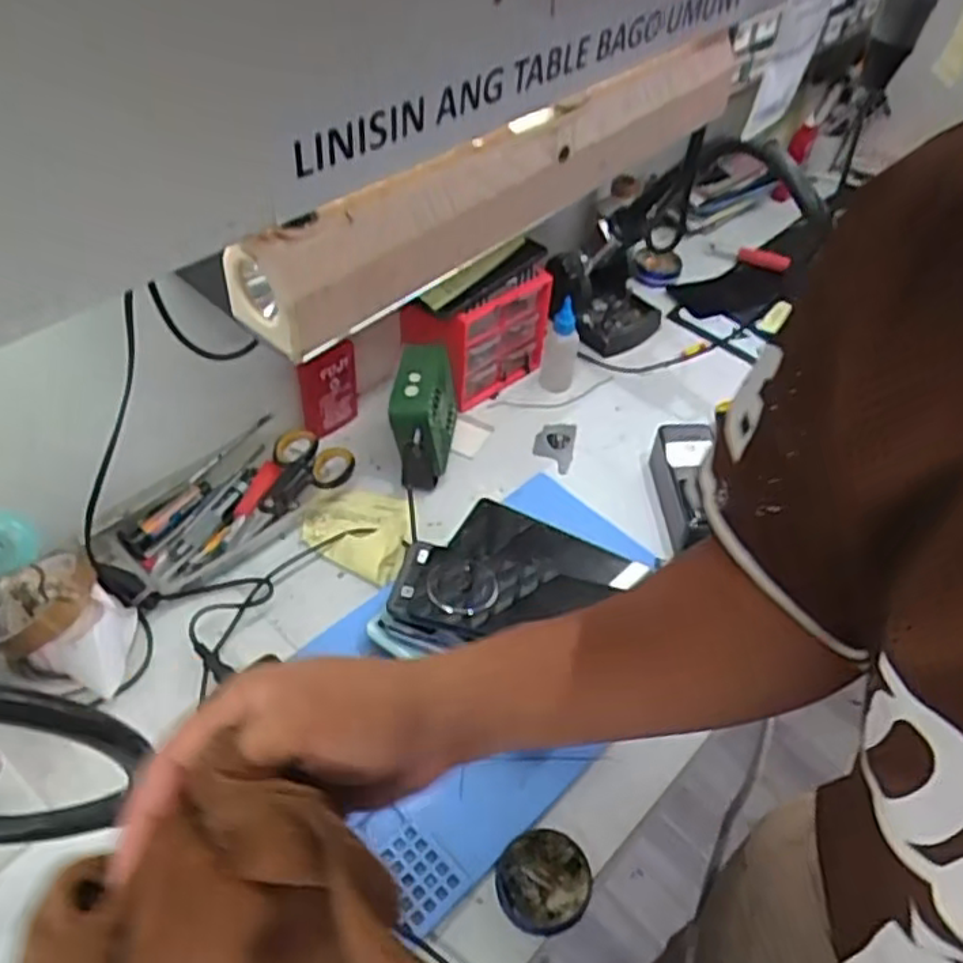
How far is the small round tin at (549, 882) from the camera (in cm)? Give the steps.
Edges: (543, 827), (543, 937)
Real size: about 7.2 cm
Apparent size = 937 - 827 = 110 px
Focal length: about 790 px
Depth = focal length * real size / apparent size = 790 * 7.2 / 110 = 51.7 cm
